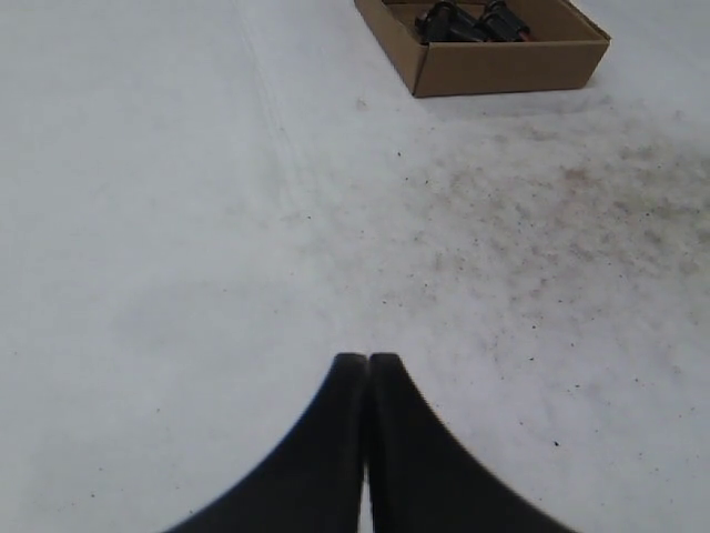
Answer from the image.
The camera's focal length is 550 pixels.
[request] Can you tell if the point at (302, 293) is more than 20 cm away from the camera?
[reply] Yep.
